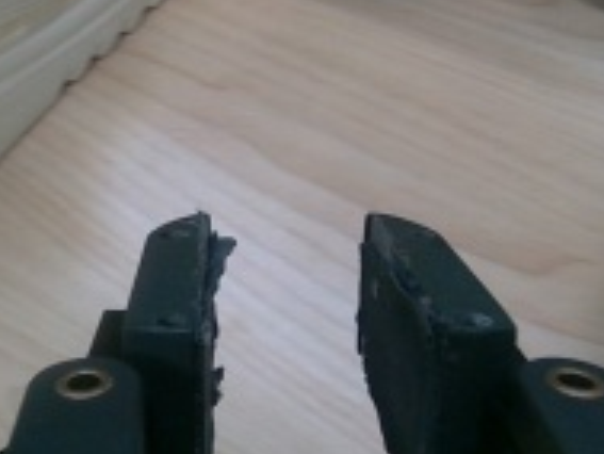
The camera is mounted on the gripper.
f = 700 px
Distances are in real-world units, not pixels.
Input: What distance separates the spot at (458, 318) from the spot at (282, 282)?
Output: 5.6 inches
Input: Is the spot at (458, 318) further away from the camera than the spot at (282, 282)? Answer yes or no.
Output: No
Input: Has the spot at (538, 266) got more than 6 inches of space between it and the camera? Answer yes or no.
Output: Yes
